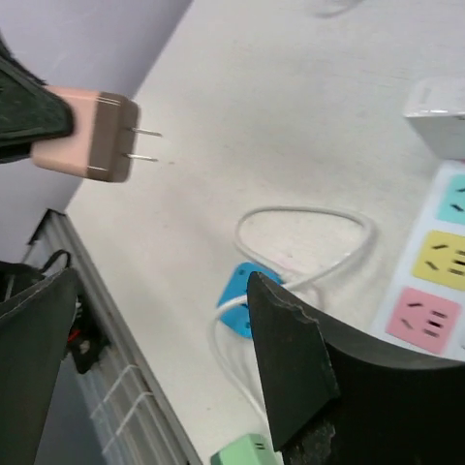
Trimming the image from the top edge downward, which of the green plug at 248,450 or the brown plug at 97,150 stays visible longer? the green plug
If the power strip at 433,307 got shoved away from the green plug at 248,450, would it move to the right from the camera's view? yes
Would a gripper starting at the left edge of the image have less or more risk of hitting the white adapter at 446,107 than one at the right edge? less
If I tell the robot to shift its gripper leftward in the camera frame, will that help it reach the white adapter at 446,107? no
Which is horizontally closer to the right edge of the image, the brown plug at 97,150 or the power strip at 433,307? the power strip
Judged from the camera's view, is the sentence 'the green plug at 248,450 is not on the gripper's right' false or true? false
